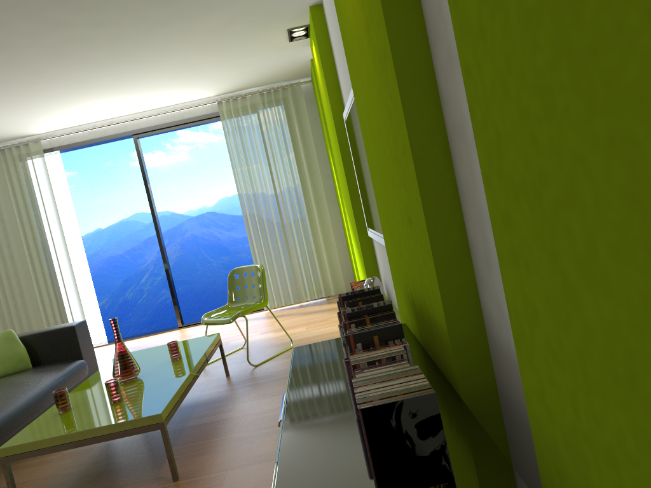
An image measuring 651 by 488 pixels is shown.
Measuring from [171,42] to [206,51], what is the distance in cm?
47

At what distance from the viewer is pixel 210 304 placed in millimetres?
13109

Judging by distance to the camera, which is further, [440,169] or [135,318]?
[135,318]

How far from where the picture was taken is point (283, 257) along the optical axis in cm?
676

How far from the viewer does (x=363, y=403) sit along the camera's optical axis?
44.2 inches

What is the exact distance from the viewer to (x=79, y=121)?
640 cm

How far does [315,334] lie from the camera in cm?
515

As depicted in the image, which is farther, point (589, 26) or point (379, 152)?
point (379, 152)

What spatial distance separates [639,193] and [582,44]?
6.0 inches

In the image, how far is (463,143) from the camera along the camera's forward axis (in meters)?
1.36

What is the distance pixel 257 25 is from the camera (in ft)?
14.6

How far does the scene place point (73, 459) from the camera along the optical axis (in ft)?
11.0

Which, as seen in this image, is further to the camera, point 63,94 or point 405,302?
point 63,94

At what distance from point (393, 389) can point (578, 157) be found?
0.71m

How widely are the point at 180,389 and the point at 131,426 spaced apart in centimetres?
42

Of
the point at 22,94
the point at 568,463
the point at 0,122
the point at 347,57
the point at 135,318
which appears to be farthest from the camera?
the point at 135,318

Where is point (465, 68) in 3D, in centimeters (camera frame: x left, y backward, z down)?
(-22, -89, -28)

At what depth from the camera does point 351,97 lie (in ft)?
10.9

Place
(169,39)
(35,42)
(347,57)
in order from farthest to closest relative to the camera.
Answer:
(169,39)
(35,42)
(347,57)

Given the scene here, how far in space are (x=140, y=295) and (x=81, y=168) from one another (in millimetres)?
3057

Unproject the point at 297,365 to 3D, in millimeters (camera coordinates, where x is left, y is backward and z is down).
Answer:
(107, -2179, 471)

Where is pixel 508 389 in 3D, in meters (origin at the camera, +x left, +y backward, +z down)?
(-0.46, -1.43, 0.37)

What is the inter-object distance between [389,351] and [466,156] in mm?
524
